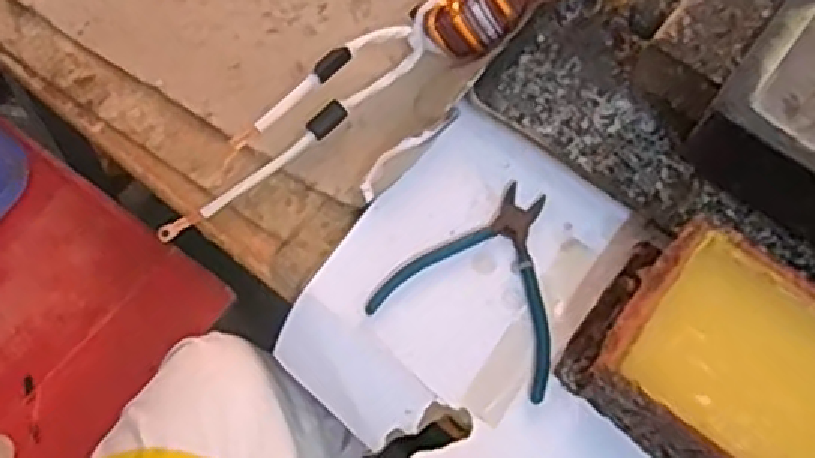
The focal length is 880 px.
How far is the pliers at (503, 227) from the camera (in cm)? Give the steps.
Edges: (537, 198), (535, 405)
Real size parallel to the image plane ≈ 14.2 cm
Apparent size = √((537 - 535)² + (405 - 198)²) = 207 px
Depth = focal length × real size / apparent size = 880 × 14.2 / 207 = 60.4 cm
